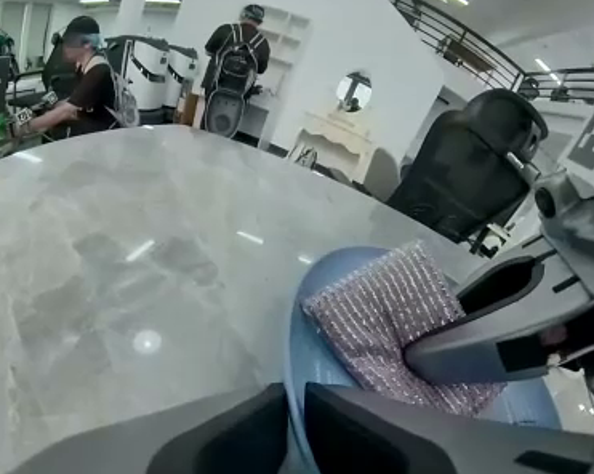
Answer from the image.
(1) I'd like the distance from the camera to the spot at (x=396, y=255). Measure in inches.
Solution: about 5.9in
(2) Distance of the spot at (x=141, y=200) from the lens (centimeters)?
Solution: about 20.5cm
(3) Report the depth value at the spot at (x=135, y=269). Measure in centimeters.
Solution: about 14.1cm
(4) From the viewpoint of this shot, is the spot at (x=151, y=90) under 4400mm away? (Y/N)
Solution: Y
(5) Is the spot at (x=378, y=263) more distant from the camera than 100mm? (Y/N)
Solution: Y
